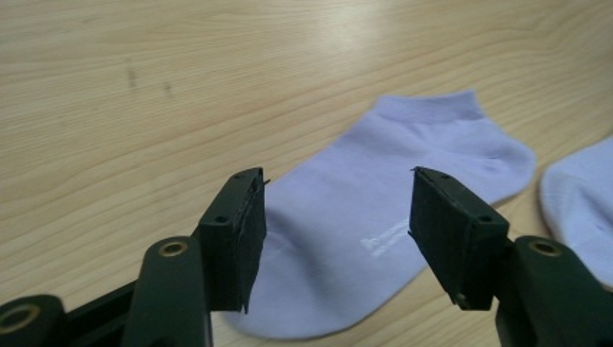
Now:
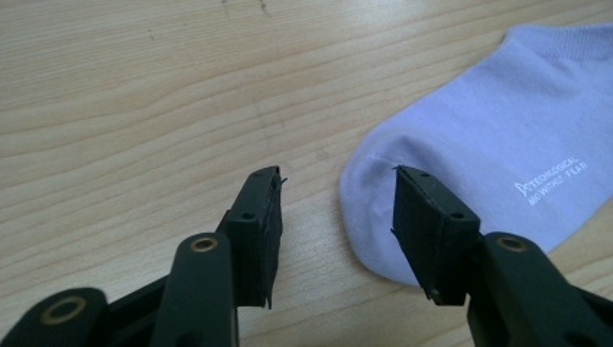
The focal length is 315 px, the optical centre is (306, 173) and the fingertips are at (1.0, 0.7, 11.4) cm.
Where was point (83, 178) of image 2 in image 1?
out of view
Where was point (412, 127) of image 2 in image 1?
[286, 194]
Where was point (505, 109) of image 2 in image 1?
[367, 170]
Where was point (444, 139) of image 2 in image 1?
[309, 202]
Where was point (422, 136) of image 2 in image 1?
[290, 202]
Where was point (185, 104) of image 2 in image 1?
[88, 185]
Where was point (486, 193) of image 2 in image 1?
[332, 252]
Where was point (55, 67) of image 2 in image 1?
out of view
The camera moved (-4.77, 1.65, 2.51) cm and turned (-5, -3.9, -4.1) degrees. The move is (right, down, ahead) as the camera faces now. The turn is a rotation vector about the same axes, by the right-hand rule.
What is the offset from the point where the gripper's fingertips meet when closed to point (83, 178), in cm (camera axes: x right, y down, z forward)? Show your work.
Match in image 1: out of view, so can't triangulate
Depth by eye ≈ 13.3 cm
Right of the camera ≈ -9.6 cm
Down from the camera ≈ 0.2 cm
Offset = (right, down, depth) - fingertips = (-9.6, 0.2, 13.3) - (1.0, 0.7, 11.4) = (-10.6, -0.5, 1.9) cm
Between the fingers? no
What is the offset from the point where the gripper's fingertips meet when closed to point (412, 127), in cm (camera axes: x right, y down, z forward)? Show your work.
Match in image 1: (286, 194)
Lens distortion: small
With the camera's turn undone = (286, 194) rotated by (5, 3.9, 4.1) degrees = (307, 166)
Shift in x = 307 - 412 = -105 px
Pixels from centre = 307 - 306 = 1 px
Depth = (focal length * move right - pixels from centre * move ahead) / shift = (315 * (-4.77) - 1 * 2.51) / (-105) = (-1502.55 - 2.51) / (-105) = -1505.06 / (-105) = 14.3 cm
Right of the camera = (x - centre x) * depth / focal length = (412 - 306) * 14.3 / 315 = 4.8 cm
Down from the camera = (y - centre y) * depth / focal length = (127 - 173) * 14.3 / 315 = -2.1 cm
Offset = (right, down, depth) - fingertips = (4.8, -2.1, 14.3) - (1.0, 0.7, 11.4) = (3.8, -2.8, 2.9) cm
Between the fingers? no
